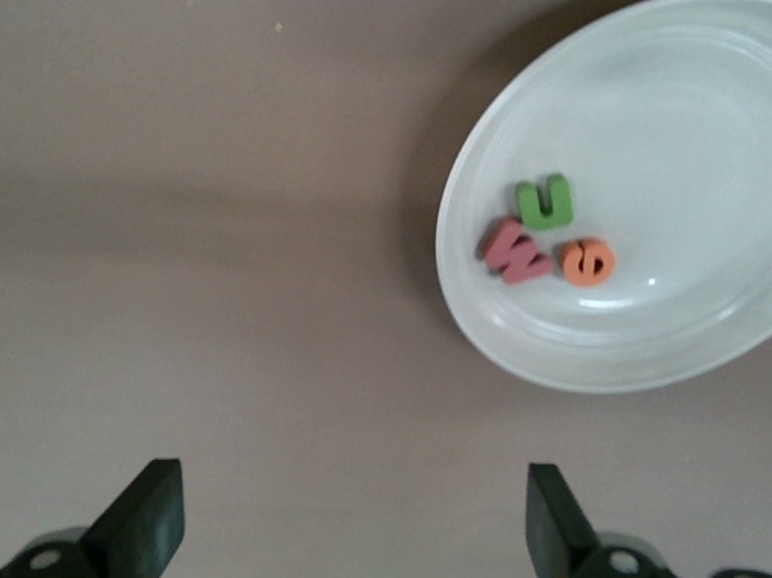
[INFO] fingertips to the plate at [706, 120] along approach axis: 10.3 centimetres
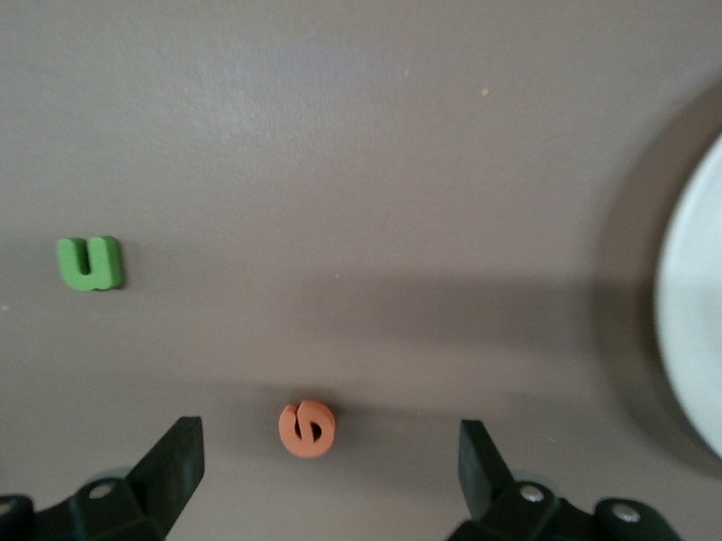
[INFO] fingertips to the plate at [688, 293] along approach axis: 2.4 centimetres
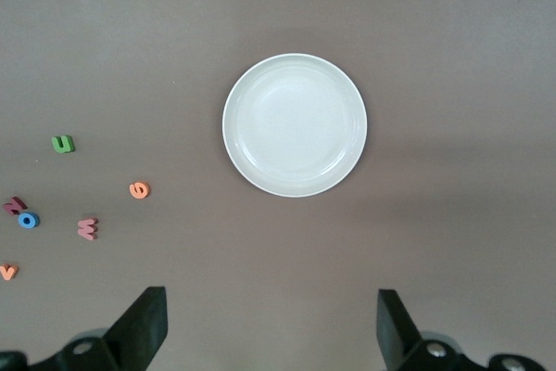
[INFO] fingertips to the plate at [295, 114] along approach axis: 35.7 centimetres
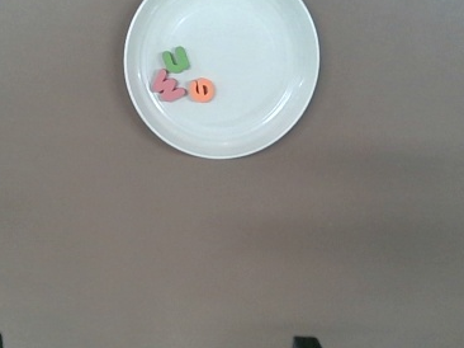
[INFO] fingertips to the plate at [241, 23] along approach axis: 36.2 centimetres
